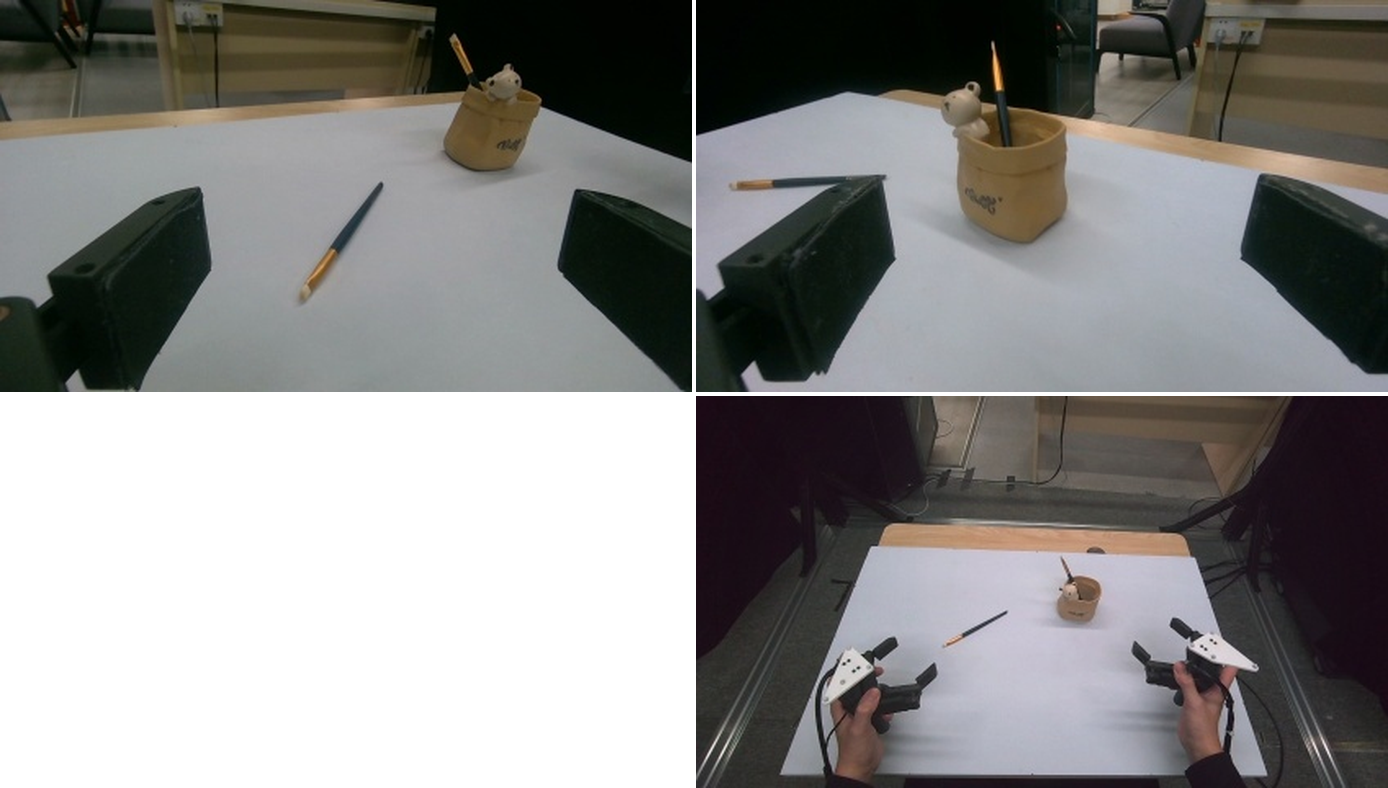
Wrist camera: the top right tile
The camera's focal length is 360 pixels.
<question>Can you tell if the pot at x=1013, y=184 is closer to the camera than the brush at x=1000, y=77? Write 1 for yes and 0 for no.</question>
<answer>1</answer>
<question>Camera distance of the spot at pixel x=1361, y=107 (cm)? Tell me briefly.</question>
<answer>Looks like 117.3 cm.</answer>
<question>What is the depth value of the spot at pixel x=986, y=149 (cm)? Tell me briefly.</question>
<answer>22.6 cm from the camera.</answer>
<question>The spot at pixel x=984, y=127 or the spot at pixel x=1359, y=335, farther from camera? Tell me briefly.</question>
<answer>Probably the spot at pixel x=984, y=127.</answer>
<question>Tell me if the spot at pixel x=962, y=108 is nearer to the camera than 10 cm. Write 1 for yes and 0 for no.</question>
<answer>0</answer>
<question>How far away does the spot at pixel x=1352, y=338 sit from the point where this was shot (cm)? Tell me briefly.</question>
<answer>The camera is 6.4 cm from the spot at pixel x=1352, y=338.</answer>
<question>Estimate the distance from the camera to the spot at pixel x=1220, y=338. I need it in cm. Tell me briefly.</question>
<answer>Close to 18.5 cm.</answer>
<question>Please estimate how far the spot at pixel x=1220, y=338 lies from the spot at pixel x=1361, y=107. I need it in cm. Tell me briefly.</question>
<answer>I'd say 143.3 cm.</answer>
